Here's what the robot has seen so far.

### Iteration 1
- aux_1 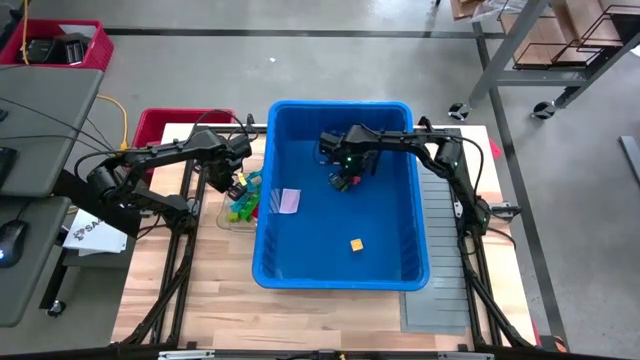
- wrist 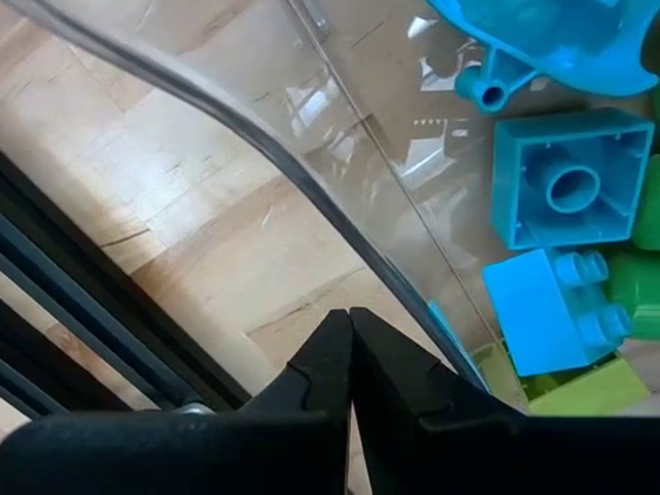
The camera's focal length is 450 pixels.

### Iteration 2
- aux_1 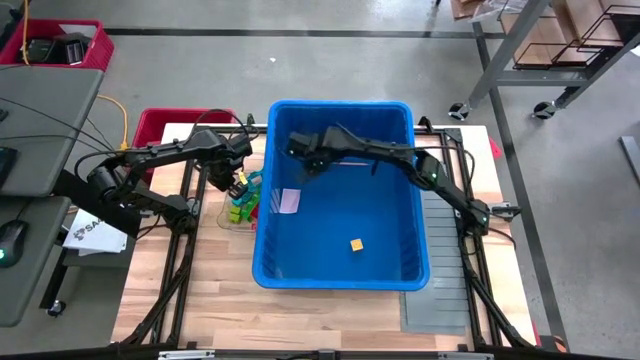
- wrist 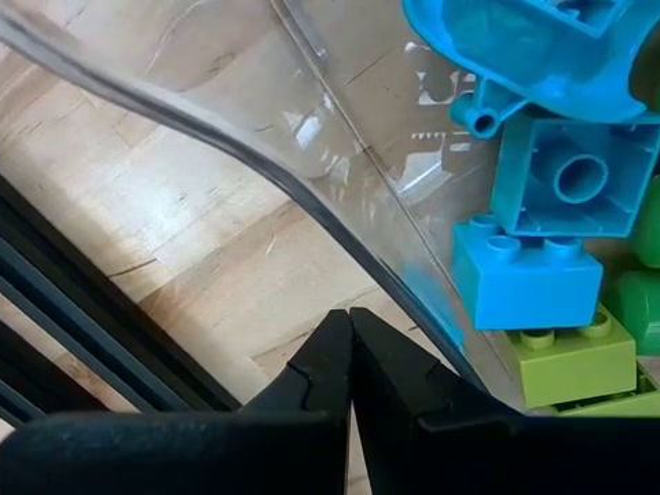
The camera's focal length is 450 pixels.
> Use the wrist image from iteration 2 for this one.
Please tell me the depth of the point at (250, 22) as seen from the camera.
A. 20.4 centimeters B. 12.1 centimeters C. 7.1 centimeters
B.
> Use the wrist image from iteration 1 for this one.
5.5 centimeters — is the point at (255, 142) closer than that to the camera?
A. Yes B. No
B.
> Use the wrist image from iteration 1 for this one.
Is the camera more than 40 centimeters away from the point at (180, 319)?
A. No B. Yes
A.
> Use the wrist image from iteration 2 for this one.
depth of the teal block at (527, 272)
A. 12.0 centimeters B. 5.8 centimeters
A.
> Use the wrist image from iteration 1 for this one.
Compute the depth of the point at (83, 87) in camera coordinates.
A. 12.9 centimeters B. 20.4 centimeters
A.
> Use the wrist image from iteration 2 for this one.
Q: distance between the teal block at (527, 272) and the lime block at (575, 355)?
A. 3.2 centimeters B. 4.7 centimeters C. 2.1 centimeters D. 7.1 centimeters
A.
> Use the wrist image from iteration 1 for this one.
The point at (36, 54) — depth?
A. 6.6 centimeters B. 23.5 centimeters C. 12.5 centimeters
C.
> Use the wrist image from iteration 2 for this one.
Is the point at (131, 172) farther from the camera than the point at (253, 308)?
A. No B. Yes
A.
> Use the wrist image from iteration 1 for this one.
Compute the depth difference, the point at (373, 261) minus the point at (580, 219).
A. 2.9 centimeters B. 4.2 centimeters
A.
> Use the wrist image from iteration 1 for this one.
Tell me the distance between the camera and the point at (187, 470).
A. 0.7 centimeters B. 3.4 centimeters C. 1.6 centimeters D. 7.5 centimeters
B.
